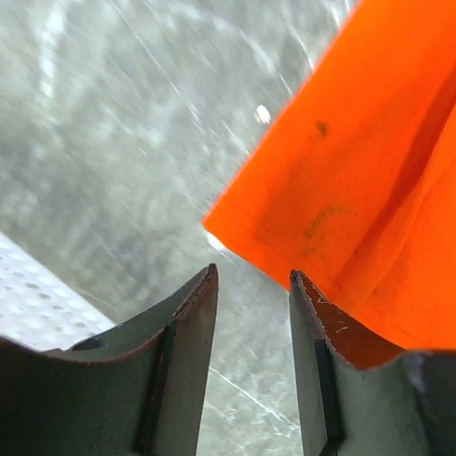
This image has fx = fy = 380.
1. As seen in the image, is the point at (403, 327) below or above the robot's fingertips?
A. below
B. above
A
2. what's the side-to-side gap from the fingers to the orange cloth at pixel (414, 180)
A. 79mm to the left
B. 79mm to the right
B
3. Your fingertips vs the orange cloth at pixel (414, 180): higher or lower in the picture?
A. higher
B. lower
B
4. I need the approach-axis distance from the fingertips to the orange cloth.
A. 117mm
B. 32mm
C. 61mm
C
